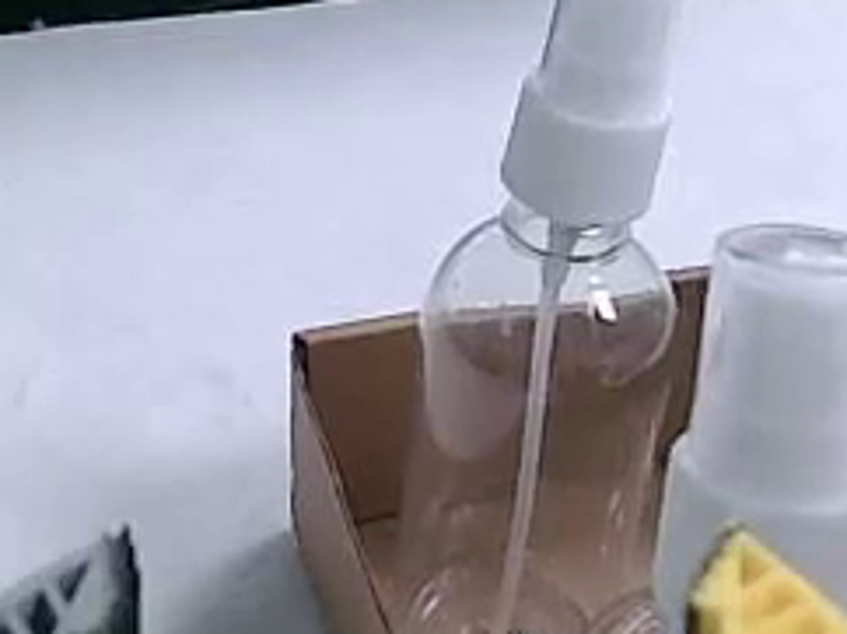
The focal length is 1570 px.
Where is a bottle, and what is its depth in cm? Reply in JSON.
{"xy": [547, 317], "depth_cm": 25.8}
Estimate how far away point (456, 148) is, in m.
0.459
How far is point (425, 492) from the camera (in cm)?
28.9
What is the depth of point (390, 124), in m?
0.470
